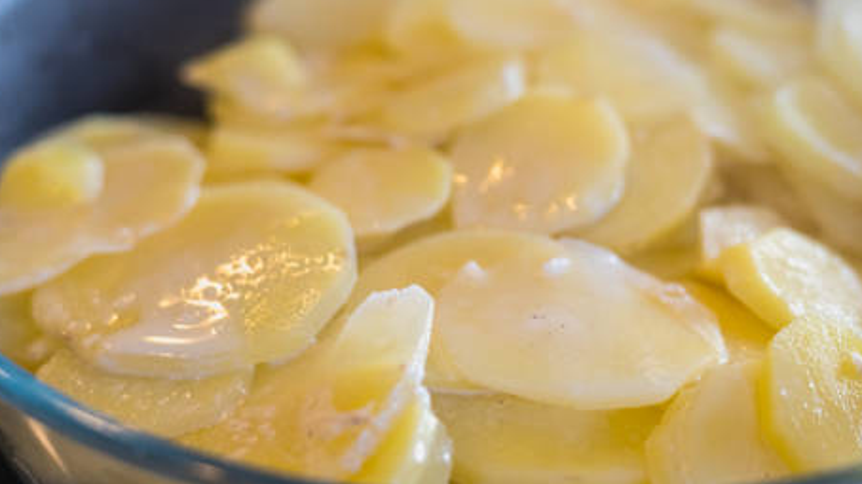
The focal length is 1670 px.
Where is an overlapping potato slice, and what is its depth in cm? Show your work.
Location: (207, 285)
Endpoints: (52, 335), (352, 243)
Size in pixels = sqrt((352 - 52)**2 + (335 - 243)**2) = 314 px
Actual size ~ 6.3 cm
Depth = focal length * actual size / size in pixels = 1670 * 6.3 / 314 = 33.5 cm
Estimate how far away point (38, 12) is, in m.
0.426
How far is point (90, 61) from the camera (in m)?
0.442
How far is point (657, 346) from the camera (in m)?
0.318
